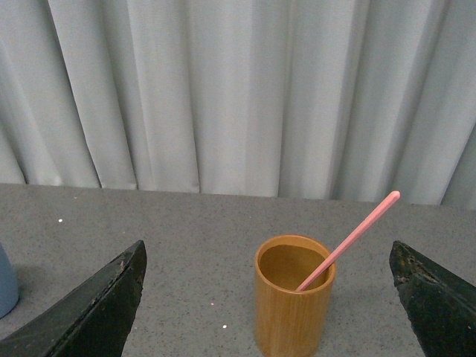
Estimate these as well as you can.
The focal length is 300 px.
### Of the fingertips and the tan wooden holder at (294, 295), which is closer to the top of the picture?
The fingertips are closer to the top edge than the tan wooden holder at (294, 295).

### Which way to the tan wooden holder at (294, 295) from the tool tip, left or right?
To center on the tan wooden holder, the arm must translate right.

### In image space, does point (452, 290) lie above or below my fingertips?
Point (452, 290) appears below the fingertips in the image.

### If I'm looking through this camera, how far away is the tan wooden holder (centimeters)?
The photo places the tan wooden holder at a depth of 27.8 cm.

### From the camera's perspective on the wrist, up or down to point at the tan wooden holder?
For the fingers to point right at the tan wooden holder, the wrist-cam view says move down.

